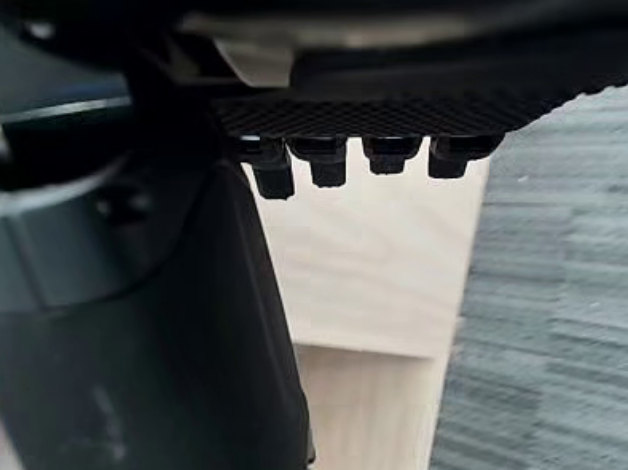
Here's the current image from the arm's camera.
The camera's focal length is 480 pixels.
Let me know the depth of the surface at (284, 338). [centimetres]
7.9
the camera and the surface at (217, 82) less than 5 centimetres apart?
No
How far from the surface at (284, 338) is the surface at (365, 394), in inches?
20.8
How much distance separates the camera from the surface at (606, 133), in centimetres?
54.6
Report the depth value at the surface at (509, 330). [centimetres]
55.4
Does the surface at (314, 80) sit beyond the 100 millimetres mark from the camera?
No
